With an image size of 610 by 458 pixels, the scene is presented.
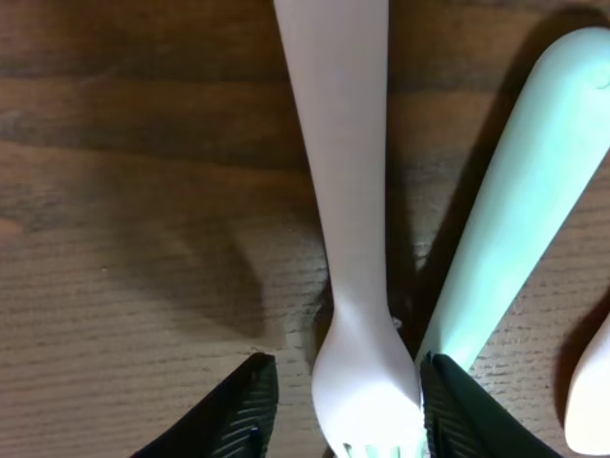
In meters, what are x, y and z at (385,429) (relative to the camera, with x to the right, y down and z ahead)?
(0.019, 0.047, 0.096)

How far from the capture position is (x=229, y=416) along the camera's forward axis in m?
0.065

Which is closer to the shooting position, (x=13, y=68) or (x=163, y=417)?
(x=13, y=68)

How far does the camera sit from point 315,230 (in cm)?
9.3

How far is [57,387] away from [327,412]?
0.070 meters

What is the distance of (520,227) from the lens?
8.5 cm

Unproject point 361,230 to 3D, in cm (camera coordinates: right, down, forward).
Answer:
(1.2, 0.0, 8.4)

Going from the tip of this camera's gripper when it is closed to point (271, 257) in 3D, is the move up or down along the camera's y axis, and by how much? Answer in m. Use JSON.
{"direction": "up", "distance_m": 0.027}

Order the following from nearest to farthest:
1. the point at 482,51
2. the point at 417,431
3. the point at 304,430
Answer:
the point at 482,51
the point at 417,431
the point at 304,430

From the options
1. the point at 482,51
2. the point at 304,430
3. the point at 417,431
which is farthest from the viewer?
the point at 304,430

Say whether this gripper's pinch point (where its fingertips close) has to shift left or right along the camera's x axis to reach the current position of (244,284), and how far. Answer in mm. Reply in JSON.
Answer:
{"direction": "left", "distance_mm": 22}

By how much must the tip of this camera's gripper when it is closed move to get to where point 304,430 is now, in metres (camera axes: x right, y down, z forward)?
(-0.008, 0.023, 0.023)

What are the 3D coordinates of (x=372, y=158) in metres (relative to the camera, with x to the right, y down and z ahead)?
(0.013, -0.014, 0.080)

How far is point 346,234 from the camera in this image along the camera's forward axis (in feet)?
0.279

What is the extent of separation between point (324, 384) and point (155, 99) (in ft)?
0.233

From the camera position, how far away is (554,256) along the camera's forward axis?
94mm

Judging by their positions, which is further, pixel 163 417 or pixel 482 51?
pixel 163 417

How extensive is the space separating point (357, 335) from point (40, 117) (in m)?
0.078

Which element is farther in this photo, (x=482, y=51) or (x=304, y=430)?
(x=304, y=430)

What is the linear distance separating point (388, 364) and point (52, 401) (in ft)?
0.290

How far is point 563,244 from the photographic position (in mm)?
93

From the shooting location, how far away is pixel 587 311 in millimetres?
100

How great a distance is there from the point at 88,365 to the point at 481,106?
0.112 m

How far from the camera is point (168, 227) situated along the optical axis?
0.093 m

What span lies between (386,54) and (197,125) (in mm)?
39

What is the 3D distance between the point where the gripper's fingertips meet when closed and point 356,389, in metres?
0.005

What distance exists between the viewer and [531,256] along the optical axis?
0.089m
